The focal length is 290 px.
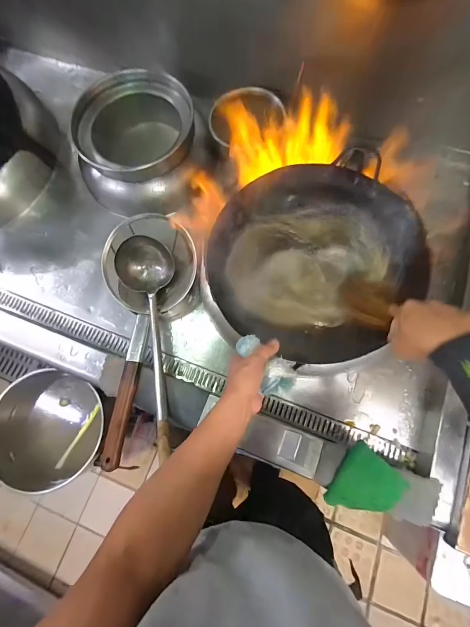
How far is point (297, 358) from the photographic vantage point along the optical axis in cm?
61.8

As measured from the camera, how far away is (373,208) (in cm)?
65.2

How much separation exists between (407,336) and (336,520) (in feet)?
3.85

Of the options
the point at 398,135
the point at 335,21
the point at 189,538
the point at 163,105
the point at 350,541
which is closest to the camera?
the point at 189,538

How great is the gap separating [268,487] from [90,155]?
2.968ft

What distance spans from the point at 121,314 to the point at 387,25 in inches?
37.35

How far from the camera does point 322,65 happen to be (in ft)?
2.55

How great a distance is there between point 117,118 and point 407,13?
2.491 feet

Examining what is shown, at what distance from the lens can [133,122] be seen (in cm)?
84.0

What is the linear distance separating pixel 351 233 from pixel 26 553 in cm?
175.7

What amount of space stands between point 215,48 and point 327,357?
901 millimetres

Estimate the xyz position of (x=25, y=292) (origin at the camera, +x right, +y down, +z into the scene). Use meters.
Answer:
(-0.574, -0.059, 0.801)

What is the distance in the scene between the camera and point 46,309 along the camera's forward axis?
2.577 feet

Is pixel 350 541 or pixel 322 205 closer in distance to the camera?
pixel 322 205

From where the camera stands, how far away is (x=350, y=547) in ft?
3.87

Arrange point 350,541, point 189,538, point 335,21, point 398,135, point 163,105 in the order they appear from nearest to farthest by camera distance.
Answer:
1. point 189,538
2. point 398,135
3. point 335,21
4. point 163,105
5. point 350,541

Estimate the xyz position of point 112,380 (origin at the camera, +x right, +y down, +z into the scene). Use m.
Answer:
(-0.279, 0.154, 0.667)

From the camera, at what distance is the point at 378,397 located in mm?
679

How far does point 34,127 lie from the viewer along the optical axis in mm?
820

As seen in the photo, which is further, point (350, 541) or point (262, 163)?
point (350, 541)

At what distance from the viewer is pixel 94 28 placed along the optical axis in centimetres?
118.3

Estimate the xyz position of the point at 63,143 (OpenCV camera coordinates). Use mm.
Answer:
(-511, -506, 866)

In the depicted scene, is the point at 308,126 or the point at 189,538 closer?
the point at 189,538
